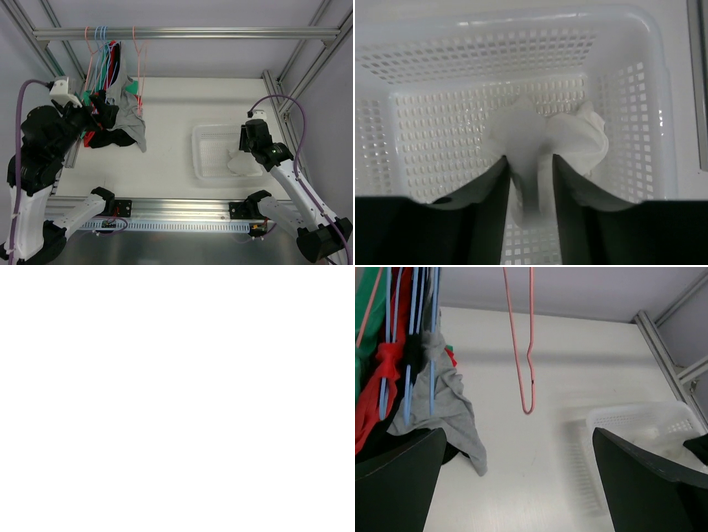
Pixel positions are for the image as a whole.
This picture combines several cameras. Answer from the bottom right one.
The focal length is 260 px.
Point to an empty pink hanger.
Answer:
(523,341)

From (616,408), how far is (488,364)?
347mm

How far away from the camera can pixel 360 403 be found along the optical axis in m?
0.293

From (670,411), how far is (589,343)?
327 millimetres

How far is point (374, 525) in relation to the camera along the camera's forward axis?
0.077m

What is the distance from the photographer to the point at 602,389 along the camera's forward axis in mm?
781

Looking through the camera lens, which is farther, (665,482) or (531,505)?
(531,505)

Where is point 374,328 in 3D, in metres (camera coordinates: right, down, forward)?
(-0.216, -0.098, 0.340)

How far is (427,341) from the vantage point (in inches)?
10.47

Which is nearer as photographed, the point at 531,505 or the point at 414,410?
the point at 414,410

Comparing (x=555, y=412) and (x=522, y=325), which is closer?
(x=555, y=412)

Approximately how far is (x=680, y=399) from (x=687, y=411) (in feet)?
0.587

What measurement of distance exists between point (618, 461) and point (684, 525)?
1.79 inches

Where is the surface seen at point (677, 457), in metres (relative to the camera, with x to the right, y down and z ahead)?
(0.374, 0.150, 0.662)

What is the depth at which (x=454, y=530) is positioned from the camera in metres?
0.481

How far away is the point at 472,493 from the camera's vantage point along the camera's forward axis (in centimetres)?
52.2

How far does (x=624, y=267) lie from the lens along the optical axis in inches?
31.23

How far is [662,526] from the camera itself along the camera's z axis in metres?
0.078
